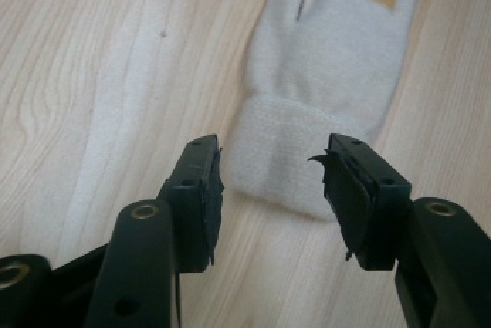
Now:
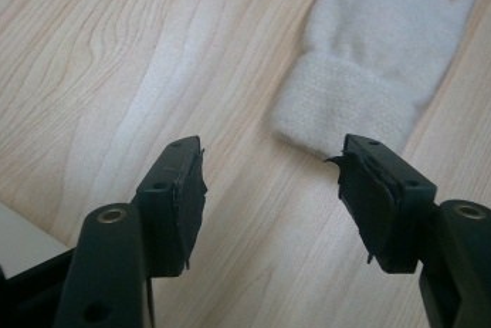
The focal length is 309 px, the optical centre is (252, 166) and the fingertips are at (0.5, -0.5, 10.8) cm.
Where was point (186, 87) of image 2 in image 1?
[133, 149]
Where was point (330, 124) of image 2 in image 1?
[285, 175]
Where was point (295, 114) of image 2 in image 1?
[248, 167]
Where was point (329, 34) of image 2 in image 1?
[272, 71]
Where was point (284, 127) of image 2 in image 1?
[239, 183]
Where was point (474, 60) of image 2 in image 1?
[419, 75]
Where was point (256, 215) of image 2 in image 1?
[226, 271]
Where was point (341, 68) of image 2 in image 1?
[288, 110]
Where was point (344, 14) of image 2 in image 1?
[284, 48]
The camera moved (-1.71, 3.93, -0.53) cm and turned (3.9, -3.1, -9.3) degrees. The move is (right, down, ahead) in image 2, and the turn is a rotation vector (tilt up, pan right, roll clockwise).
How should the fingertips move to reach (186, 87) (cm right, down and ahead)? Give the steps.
Same point in image 1: (133, 149)
Lens distortion: small
With the camera's turn undone = (133, 149) rotated by (-3.9, 3.1, 9.3) degrees = (155, 153)
Shift in y = 153 − 87 = 66 px
Pixels from centre = 153 − 166 = -13 px
Depth = (focal length × move down − pixels from centre × move ahead) / shift = (309 × 3.93 − (-13) × (-0.53)) / 66 = (1214.37 − 6.89) / 66 = 1207.48 / 66 = 18.3 cm
Right of the camera = (x − centre x) × depth / focal length = (186 − 252) × 18.3 / 309 = -3.9 cm
Down from the camera = (y − centre y) × depth / focal length = (87 − 166) × 18.3 / 309 = -4.7 cm
From the fingertips = (right, down, depth) − fingertips = (-3.9, -4.7, 18.3) − (0.5, -0.5, 10.8) = (-4.4, -4.2, 7.5) cm
Between the fingers? no
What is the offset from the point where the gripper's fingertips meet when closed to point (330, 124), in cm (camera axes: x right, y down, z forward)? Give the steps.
Same point in image 1: (285, 175)
Lens distortion: small
With the camera's turn undone = (285, 175) rotated by (-3.9, 3.1, 9.3) degrees = (299, 203)
Shift in y = 203 − 124 = 79 px
Pixels from centre = 203 − 166 = 37 px
Depth = (focal length × move down − pixels from centre × move ahead) / shift = (309 × 3.93 − 37 × (-0.53)) / 79 = (1214.37 − (-19.61)) / 79 = 1233.98 / 79 = 15.6 cm
Right of the camera = (x − centre x) × depth / focal length = (330 − 252) × 15.6 / 309 = 3.9 cm
Down from the camera = (y − centre y) × depth / focal length = (124 − 166) × 15.6 / 309 = -2.1 cm
From the fingertips = (right, down, depth) − fingertips = (3.9, -2.1, 15.6) − (0.5, -0.5, 10.8) = (3.4, -1.6, 4.8) cm
Between the fingers? no
